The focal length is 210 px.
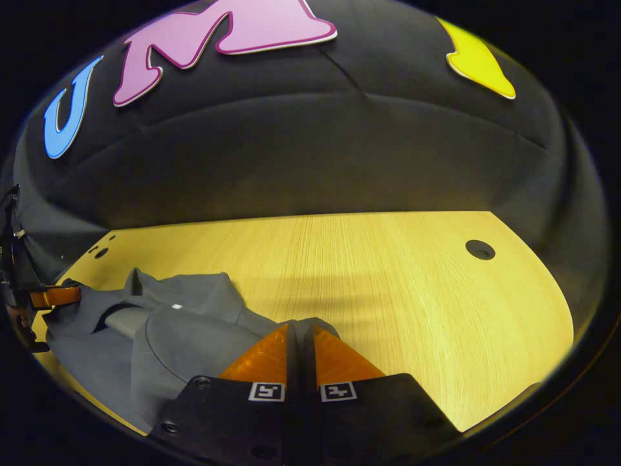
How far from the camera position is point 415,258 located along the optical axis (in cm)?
25.2

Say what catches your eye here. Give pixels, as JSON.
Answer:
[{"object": "garment", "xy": [165, 336]}, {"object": "small white tag", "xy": [176, 306]}]

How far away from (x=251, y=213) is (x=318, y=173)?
0.152 m

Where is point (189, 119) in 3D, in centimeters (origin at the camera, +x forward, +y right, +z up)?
(22.1, -17.0, 19.0)

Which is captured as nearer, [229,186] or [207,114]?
[207,114]

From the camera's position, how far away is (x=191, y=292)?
0.218 m

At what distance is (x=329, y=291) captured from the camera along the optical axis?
0.754 ft

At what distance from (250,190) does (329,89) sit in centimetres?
21.7

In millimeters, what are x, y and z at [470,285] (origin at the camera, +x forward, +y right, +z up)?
(196, 204, -71)

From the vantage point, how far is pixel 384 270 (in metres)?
0.244

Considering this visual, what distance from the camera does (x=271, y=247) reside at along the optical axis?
30.7 centimetres

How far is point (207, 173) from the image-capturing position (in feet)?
0.978

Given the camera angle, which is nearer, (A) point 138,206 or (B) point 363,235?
(B) point 363,235

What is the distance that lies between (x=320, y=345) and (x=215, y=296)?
0.517ft

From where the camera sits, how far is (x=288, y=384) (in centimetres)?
6.7

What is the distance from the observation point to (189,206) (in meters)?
0.360

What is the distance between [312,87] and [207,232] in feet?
1.084

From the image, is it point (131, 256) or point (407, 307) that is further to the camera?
point (131, 256)
